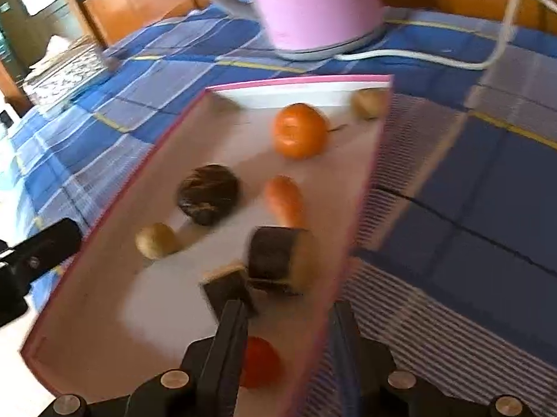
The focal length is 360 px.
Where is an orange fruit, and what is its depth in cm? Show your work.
Pixel: (299, 128)
Opposite edges: (272, 131), (328, 131)
Apparent span = 328 − 272 = 56 px
Real span ≈ 4.0 cm
Distance from the camera = focal length × real span ÷ apparent span = 360 × 4.0 ÷ 56 = 25.7 cm
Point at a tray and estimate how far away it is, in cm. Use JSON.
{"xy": [119, 319], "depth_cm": 21.9}
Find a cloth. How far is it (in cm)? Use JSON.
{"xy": [522, 182], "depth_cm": 20.7}
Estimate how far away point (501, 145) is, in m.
0.231
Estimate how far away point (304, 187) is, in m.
0.251
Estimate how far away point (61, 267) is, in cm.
27.6
